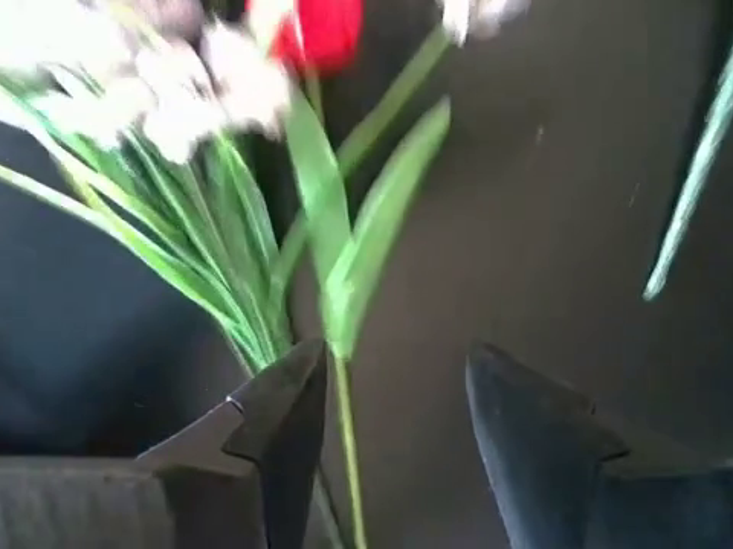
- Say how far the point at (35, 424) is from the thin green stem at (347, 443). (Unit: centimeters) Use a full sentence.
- The distance from the point at (35, 424) to the thin green stem at (347, 443) is 13.6cm.
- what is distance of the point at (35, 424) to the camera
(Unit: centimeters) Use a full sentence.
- Seen from the camera, the point at (35, 424) lies at a depth of 21.0cm.
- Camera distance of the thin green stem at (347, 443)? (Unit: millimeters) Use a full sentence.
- Seen from the camera, the thin green stem at (347, 443) lies at a depth of 219mm.
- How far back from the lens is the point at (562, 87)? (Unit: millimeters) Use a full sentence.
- Looking through the camera, the point at (562, 87) is about 162mm away.
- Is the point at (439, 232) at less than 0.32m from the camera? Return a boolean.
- true
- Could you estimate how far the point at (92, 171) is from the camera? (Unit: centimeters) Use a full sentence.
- The z-distance from the camera to the point at (92, 171) is 15.4cm.
